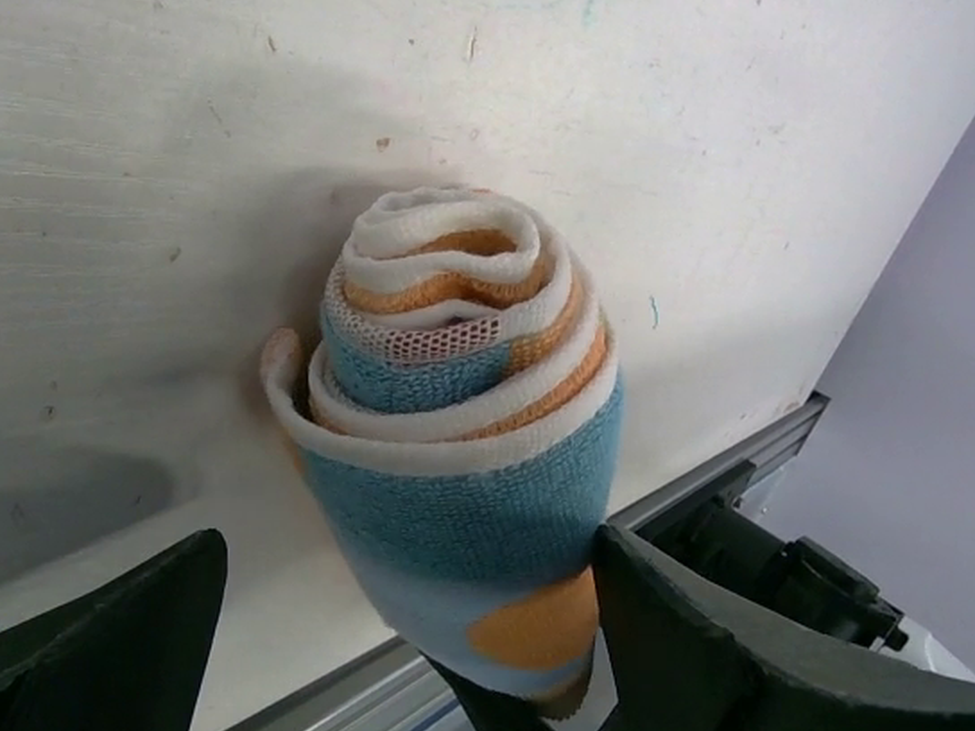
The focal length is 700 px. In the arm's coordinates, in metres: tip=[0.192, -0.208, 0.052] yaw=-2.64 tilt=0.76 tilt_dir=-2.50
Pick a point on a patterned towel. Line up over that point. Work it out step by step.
Patterned towel: at (450, 416)
Going straight down, the gripper lands at: (410, 533)
Offset right in the image ≈ 0.000 m
Offset up in the image ≈ 0.042 m
Image right, in the arm's axes = (cos(yaw), sin(yaw)) = (cos(-2.64), sin(-2.64)) = (-0.877, -0.481)
Image up, in the arm's axes = (-sin(yaw), cos(yaw)) = (0.481, -0.877)
Move = offset right · image right + offset up · image up = 0.000 · (-0.877, -0.481) + 0.042 · (0.481, -0.877) = (0.020, -0.037) m
Target = tip + move = (0.192, -0.208) + (0.020, -0.037) = (0.212, -0.245) m
Length of the move = √(0.020² + (-0.037)²) = 0.042 m
Lined up to begin with (within 0.02 m)? 0.042 ≥ 0.02, so no
